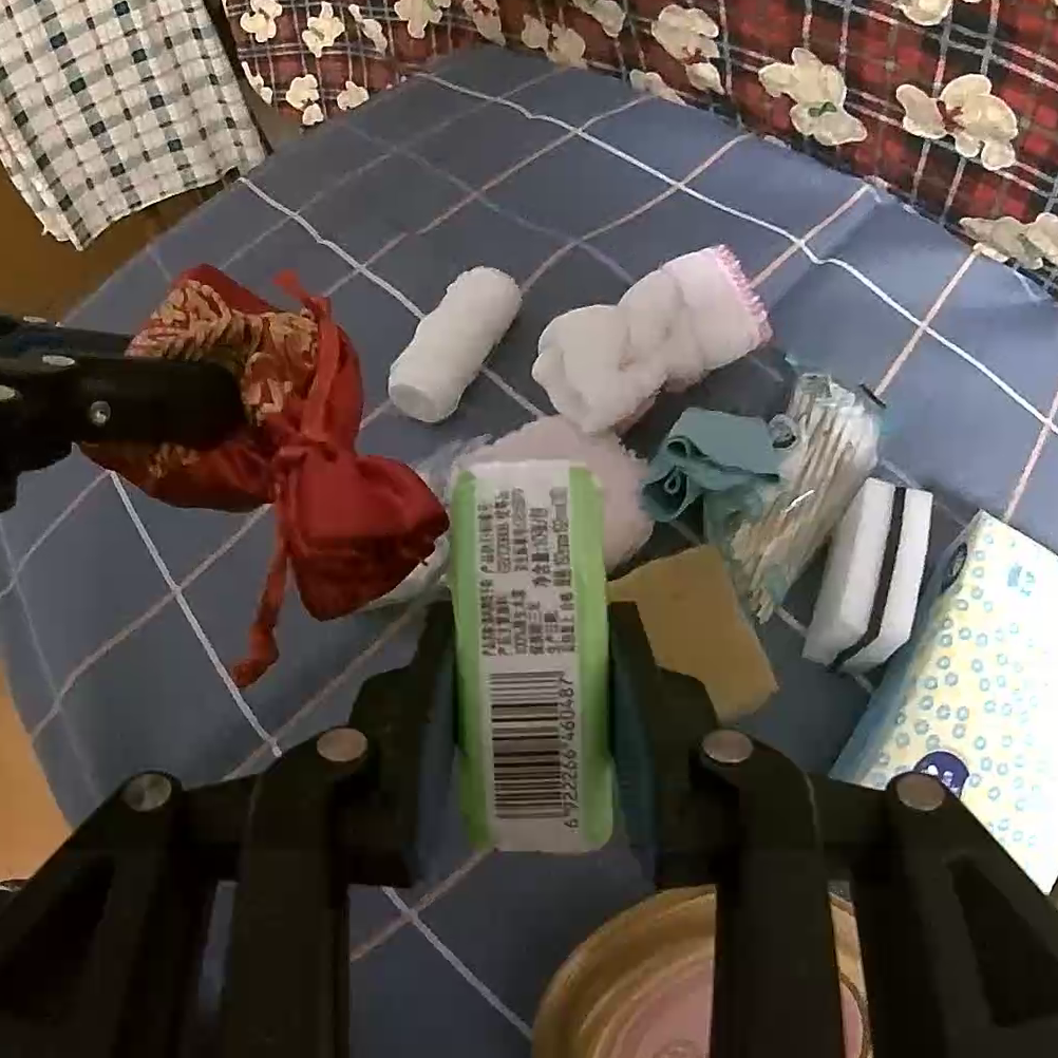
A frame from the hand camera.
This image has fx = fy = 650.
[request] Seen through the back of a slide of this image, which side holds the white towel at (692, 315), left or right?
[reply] left
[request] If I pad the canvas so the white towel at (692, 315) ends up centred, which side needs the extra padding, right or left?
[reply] right
